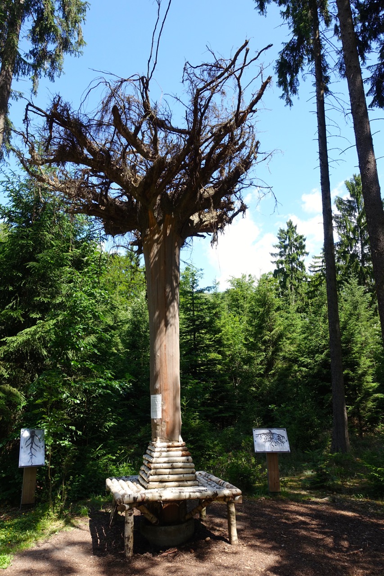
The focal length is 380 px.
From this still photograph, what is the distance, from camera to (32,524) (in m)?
5.66

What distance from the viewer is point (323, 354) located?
1314cm

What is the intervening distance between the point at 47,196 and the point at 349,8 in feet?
21.2

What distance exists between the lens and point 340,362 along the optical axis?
32.5ft

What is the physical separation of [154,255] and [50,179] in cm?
193

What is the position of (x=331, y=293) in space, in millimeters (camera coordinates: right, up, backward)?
(3771, -153, -10266)

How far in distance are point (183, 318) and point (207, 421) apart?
489 cm

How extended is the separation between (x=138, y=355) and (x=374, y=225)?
1005 cm

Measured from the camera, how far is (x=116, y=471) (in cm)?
847

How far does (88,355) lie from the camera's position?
9352mm

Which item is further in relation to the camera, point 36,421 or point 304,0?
point 304,0

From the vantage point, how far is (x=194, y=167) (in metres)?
5.06

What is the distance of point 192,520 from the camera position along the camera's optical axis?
4.73 metres

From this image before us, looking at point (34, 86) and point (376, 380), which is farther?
point (376, 380)

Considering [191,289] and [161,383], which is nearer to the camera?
[161,383]

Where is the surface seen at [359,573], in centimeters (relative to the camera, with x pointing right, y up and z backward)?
(164, -281, -373)

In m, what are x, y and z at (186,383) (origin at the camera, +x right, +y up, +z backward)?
(-0.18, -3.00, -11.87)

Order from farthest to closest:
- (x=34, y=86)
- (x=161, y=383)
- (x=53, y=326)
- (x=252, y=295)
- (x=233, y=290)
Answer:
(x=233, y=290)
(x=252, y=295)
(x=34, y=86)
(x=53, y=326)
(x=161, y=383)

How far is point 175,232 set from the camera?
218 inches

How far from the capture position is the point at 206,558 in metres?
4.07

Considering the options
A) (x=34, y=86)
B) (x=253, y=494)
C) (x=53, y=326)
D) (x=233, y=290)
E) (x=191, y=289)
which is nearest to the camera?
(x=253, y=494)

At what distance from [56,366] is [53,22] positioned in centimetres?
878

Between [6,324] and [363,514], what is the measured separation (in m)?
7.89
